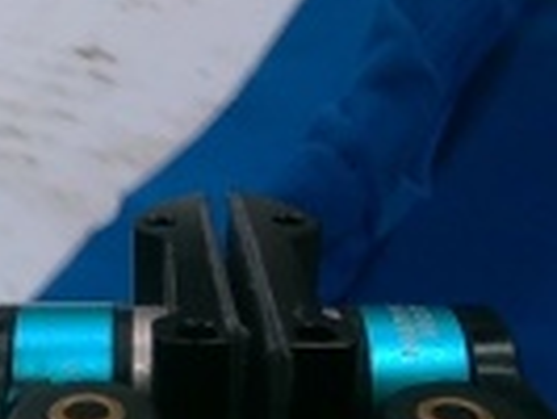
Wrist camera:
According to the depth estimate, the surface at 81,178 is 259 mm from the camera.
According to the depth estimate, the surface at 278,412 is 85 mm from the camera.
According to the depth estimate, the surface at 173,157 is 264 mm from the camera.
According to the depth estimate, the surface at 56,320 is 91 mm from the camera.
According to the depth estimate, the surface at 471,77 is 283 mm from the camera.
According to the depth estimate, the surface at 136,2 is 328 mm from the camera.
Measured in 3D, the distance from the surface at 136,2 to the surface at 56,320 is 254 mm.
